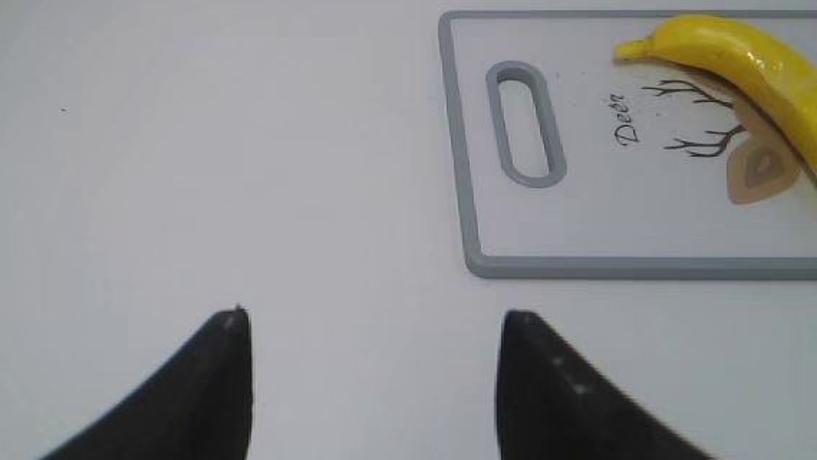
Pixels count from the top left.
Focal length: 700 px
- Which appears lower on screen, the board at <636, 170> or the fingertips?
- the fingertips
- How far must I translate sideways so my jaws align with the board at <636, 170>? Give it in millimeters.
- 164 mm right
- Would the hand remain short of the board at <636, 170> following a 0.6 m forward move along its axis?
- nope
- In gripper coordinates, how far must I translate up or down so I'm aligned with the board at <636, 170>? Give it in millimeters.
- 74 mm down
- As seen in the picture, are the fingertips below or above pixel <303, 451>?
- above
